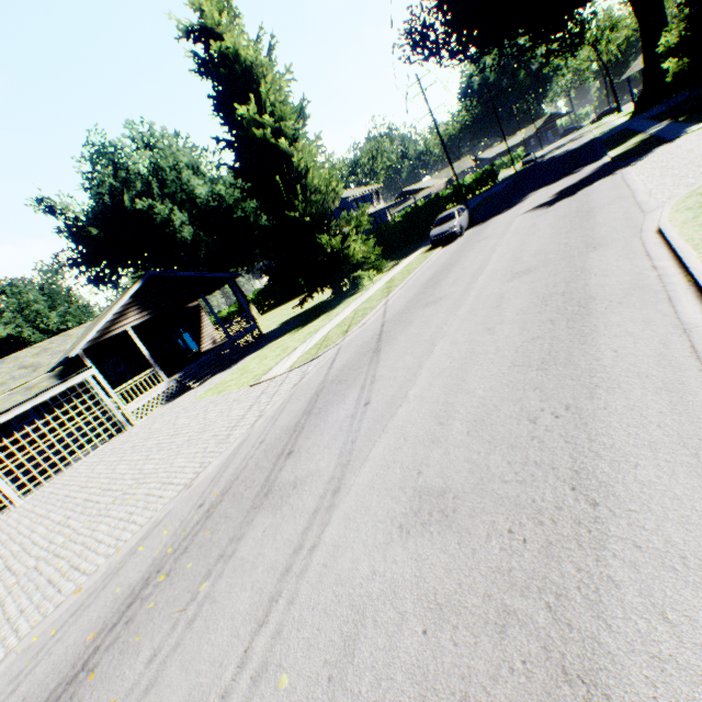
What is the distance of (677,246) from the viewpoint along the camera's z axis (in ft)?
21.4

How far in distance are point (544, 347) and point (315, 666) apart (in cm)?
530

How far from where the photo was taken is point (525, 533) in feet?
10.5

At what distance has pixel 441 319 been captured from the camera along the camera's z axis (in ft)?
31.4

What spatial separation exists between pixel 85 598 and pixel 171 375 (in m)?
17.6

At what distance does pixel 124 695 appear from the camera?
3703 mm

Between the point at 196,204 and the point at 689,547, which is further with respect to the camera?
the point at 196,204

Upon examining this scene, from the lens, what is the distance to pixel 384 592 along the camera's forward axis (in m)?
3.34

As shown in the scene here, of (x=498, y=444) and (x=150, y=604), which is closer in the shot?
(x=498, y=444)

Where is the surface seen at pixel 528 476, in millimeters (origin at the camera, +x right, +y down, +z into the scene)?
(1882, 1334, 3729)

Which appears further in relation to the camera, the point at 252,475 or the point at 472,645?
the point at 252,475

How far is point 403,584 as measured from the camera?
3326mm

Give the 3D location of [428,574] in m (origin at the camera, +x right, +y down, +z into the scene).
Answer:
(0.73, 2.09, 3.29)

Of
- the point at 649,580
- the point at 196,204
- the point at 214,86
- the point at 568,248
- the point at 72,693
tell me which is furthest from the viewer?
the point at 196,204

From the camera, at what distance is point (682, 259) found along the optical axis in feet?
19.6

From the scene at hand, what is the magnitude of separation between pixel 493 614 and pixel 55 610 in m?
7.17

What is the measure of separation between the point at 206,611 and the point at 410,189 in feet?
253

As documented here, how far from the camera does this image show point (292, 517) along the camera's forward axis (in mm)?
5043

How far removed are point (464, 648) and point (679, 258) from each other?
23.6 ft

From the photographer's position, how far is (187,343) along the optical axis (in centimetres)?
3089

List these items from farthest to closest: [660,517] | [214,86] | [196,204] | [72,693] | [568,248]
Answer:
[196,204] > [214,86] > [568,248] > [72,693] > [660,517]

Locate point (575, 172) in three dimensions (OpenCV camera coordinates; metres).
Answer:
(14.44, -11.47, 22.59)

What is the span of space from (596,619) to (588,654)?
0.78 feet
